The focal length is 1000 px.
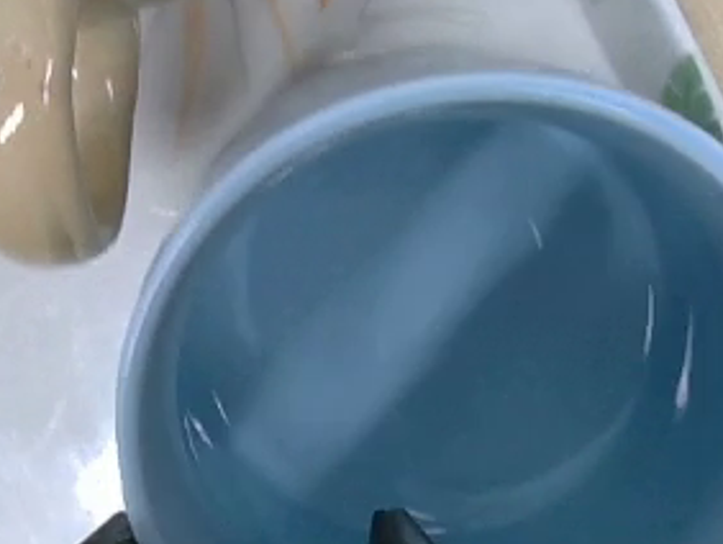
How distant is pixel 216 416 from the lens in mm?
181

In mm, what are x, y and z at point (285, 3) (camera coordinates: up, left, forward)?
(52, 15, 198)

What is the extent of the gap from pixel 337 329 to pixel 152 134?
55mm

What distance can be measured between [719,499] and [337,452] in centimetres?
7.0

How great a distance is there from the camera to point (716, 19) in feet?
0.670

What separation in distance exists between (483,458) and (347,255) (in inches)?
1.79

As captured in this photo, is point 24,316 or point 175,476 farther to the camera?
point 24,316

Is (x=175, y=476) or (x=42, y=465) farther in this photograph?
(x=42, y=465)

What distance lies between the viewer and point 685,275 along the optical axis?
16.0cm

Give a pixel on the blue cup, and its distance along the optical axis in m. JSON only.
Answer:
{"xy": [506, 332], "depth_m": 0.185}

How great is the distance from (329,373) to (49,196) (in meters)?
0.072

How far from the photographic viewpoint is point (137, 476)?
124 millimetres

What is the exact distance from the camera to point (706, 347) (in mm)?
156

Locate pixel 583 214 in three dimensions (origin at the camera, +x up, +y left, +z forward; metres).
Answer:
(0.010, -0.038, 0.177)

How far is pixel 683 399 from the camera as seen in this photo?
16.3 centimetres

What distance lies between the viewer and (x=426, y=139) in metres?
0.182

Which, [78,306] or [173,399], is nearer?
[173,399]

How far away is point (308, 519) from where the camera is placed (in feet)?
0.583
